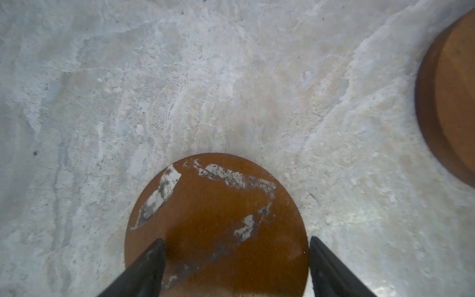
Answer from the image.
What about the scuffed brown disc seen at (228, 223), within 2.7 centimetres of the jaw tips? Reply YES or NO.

YES

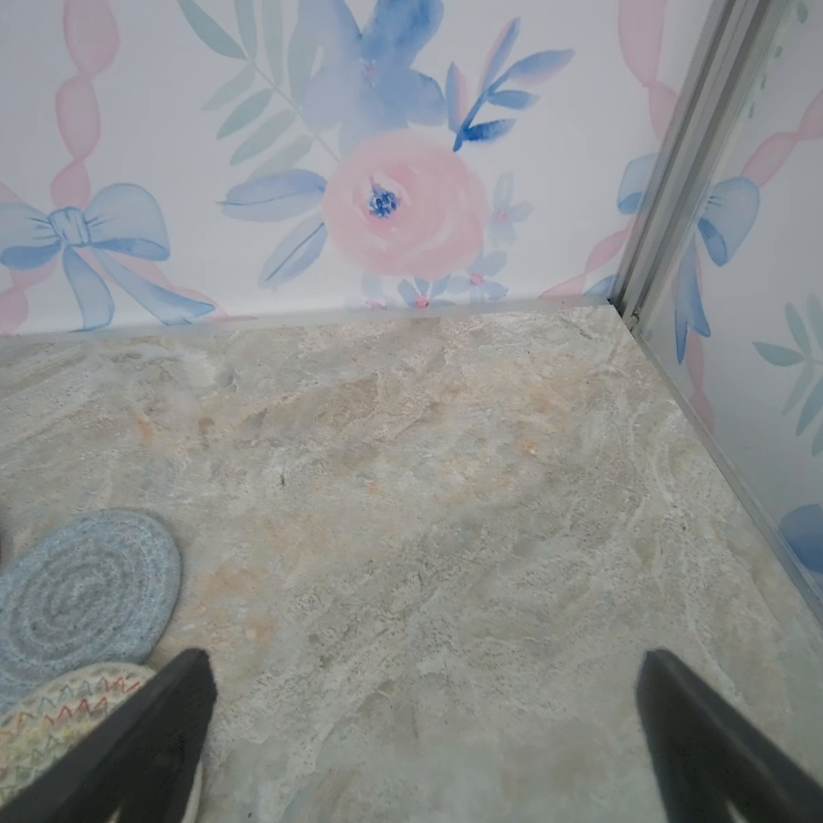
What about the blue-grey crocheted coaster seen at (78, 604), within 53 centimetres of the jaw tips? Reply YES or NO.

YES

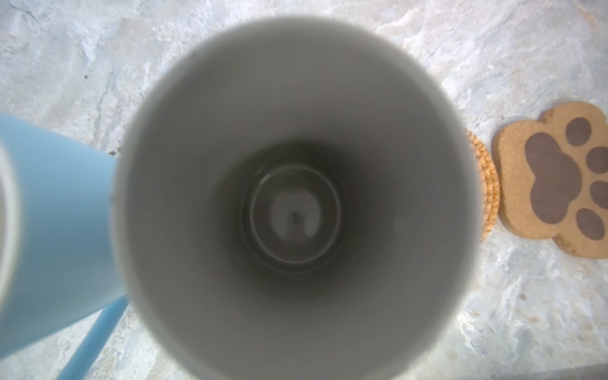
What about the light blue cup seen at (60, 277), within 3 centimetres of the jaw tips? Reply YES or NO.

NO

